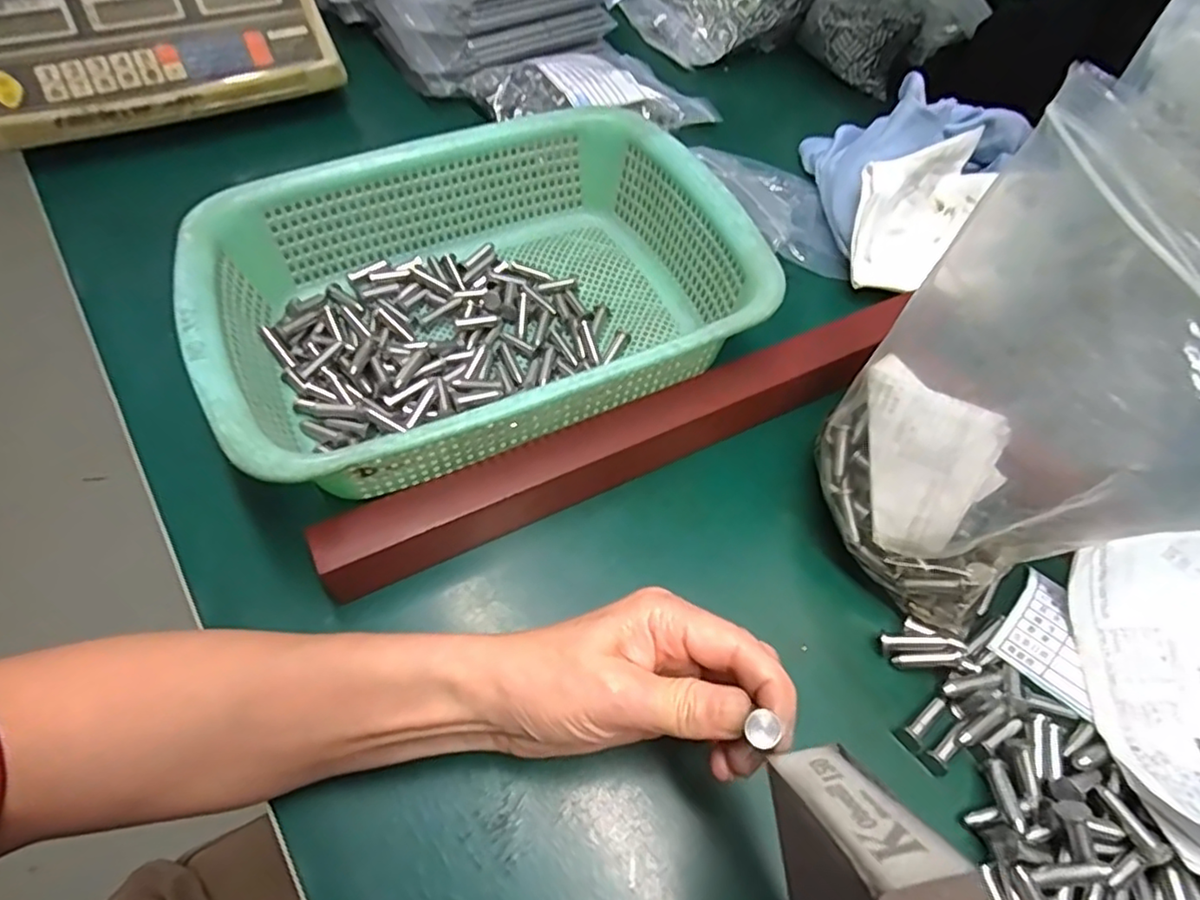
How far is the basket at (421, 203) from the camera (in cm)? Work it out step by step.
Endpoints: (193, 387), (742, 206)
Actual size ≈ 34.0 cm
Apparent size = sqrt((742 - 193)^2 + (387 - 206)^2) = 578 px
Focal length ≈ 630 px
Depth = focal length * actual size / apparent size = 630 * 34.0 / 578 = 37.1 cm
